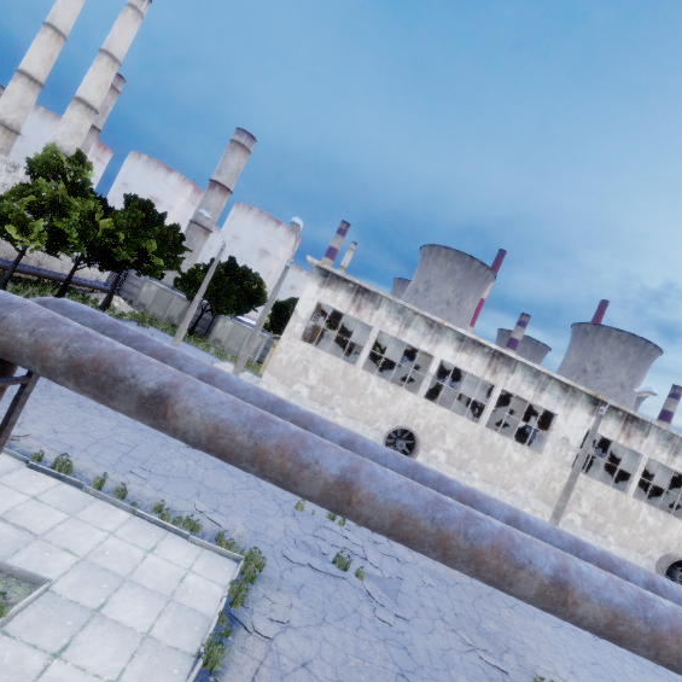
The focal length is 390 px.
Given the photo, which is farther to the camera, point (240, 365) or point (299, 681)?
point (240, 365)

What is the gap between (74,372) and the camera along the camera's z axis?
11.8ft

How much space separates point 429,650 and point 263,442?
1040cm

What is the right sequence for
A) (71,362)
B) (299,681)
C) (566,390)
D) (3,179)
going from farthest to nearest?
(3,179)
(566,390)
(299,681)
(71,362)

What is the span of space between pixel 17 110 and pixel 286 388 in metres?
48.5

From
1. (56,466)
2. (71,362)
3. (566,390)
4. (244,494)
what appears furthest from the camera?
(566,390)

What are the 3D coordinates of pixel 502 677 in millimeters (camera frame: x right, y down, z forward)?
(4410, 9135, 10714)

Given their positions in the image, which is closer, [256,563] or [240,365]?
[256,563]

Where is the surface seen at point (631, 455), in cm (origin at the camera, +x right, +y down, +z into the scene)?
(2924, 1150, 3847)

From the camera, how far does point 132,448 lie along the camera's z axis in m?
13.6

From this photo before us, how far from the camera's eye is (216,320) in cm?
4604

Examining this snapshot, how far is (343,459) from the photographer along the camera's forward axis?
12.3 feet

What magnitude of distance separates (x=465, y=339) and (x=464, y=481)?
838cm

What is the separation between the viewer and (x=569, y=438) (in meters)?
23.1

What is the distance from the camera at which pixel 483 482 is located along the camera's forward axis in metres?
23.1

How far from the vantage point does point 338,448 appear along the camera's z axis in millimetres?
3855

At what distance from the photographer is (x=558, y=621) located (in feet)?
51.3

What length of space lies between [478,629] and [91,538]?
11523 mm

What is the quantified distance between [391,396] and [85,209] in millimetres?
22290

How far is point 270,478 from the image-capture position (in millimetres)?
3670

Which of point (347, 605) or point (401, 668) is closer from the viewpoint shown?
point (401, 668)

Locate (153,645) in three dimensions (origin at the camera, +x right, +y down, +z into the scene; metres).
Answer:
(-3.35, 5.46, 7.23)

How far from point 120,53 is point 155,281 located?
87.5 feet
